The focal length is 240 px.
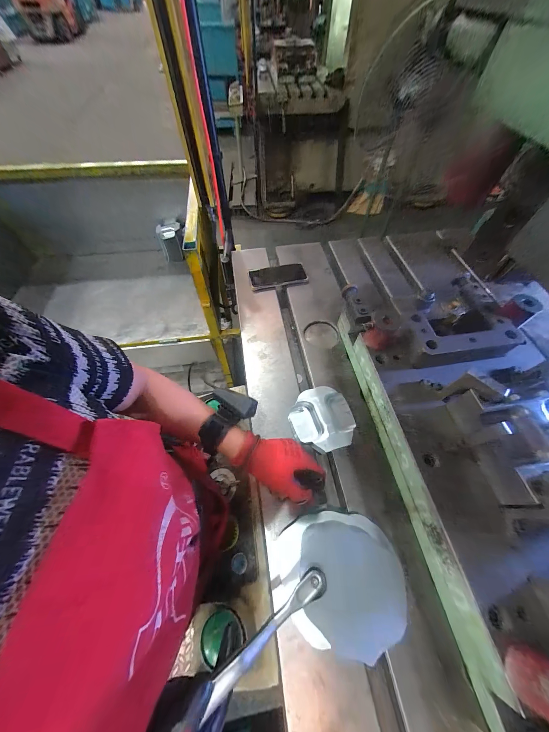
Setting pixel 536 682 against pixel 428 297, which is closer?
pixel 536 682

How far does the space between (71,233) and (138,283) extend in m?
0.42

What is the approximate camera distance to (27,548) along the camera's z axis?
5.35 inches

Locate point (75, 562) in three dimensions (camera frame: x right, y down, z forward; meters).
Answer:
(-0.121, 0.119, 0.148)

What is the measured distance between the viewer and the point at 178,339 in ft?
3.30

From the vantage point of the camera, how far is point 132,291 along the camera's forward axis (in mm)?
1149

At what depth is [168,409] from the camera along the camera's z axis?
0.34 meters

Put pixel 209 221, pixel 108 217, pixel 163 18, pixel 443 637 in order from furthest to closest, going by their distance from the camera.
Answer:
1. pixel 108 217
2. pixel 209 221
3. pixel 163 18
4. pixel 443 637

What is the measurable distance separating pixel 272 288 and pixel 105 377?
19.75 inches

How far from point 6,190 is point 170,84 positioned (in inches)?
41.11

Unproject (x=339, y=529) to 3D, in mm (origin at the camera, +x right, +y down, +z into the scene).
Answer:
(95, 239, 355)

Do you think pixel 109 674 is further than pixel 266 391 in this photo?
No

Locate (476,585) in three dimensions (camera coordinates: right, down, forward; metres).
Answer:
(0.256, 0.278, 0.309)

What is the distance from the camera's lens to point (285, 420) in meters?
0.49

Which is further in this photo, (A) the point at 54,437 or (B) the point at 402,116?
(B) the point at 402,116

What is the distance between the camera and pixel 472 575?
31.5 cm

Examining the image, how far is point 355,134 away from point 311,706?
254.6 centimetres

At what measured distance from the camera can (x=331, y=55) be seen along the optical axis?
1373 millimetres

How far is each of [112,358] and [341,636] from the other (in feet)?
1.35

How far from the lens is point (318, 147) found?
6.859 feet

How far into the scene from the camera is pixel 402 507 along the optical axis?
16.01 inches

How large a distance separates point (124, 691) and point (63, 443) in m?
0.17

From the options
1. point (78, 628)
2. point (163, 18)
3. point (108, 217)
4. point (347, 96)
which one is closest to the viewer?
point (78, 628)
